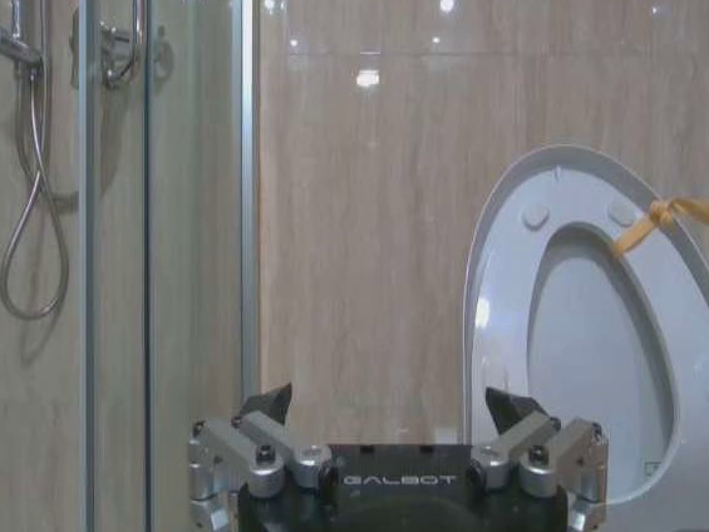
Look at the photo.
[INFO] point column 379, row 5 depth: 91.5 cm
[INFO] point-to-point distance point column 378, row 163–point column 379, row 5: 27.1 cm
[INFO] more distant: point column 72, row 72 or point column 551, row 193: Point column 72, row 72
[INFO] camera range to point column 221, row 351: 79.9 cm
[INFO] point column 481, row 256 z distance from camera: 62.3 cm
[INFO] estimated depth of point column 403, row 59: 90.8 cm
